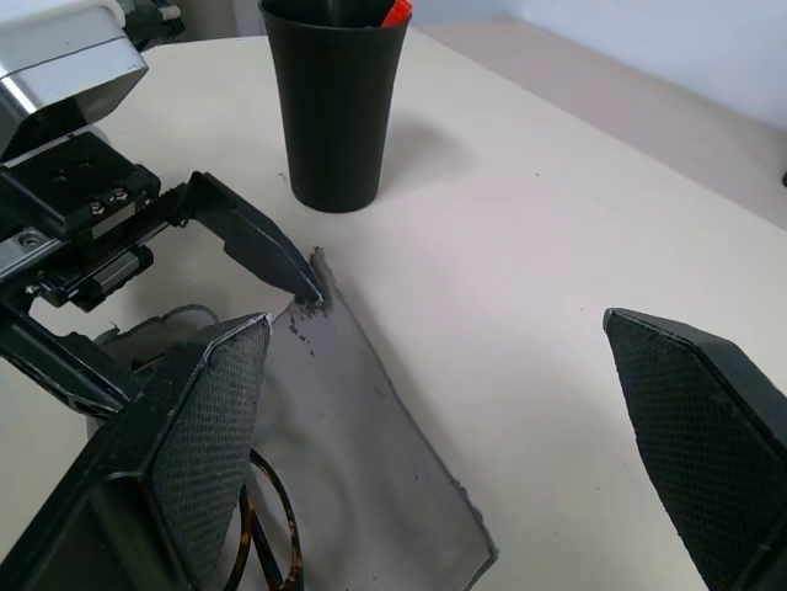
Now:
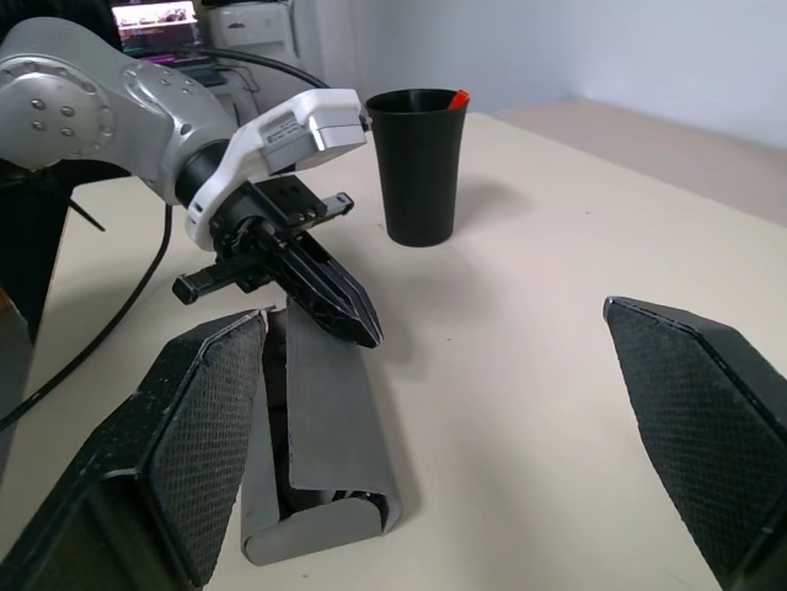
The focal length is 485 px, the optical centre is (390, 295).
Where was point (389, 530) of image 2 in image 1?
out of view
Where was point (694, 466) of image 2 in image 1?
on the gripper
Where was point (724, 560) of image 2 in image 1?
on the gripper
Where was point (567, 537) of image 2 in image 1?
out of view
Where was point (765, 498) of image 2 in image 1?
on the gripper
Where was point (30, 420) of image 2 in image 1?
out of view
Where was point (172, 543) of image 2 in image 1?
on the gripper
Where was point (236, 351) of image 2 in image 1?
on the gripper
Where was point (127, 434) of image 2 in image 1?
on the gripper
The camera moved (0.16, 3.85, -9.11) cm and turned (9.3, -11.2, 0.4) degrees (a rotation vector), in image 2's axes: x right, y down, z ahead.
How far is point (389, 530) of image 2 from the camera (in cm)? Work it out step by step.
Same point in image 1: out of view, so can't triangulate
Depth: about 20.4 cm
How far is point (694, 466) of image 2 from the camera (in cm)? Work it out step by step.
Same point in image 1: it moves with the camera, so can't triangulate
Depth: about 7.2 cm
